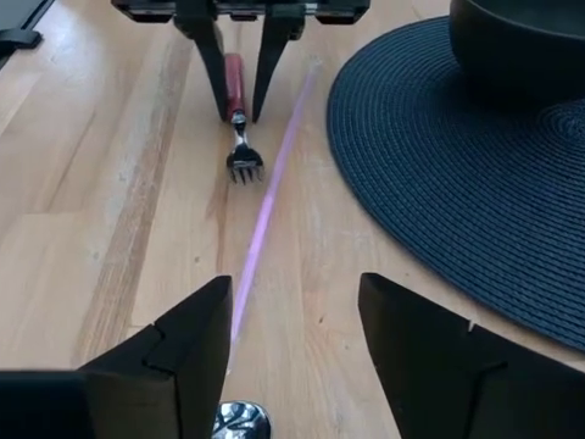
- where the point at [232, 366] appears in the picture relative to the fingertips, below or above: below
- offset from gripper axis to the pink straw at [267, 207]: left 0.2 centimetres, down 2.9 centimetres
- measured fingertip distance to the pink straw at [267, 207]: 15.5 centimetres
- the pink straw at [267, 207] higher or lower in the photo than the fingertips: higher
